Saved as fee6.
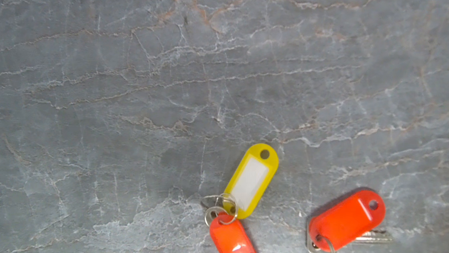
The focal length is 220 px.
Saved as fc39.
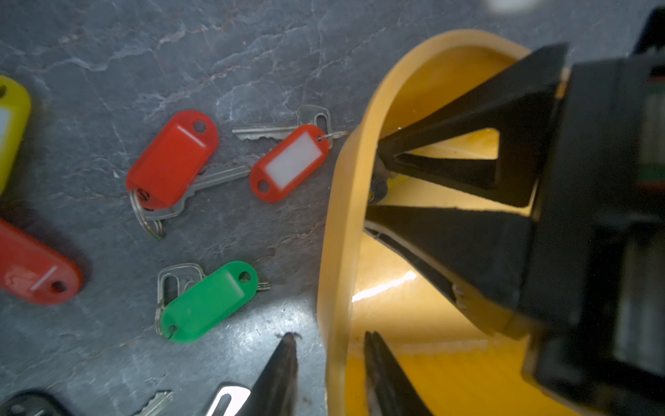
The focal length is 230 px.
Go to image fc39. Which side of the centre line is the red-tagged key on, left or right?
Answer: left
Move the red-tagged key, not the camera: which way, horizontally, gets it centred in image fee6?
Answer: left
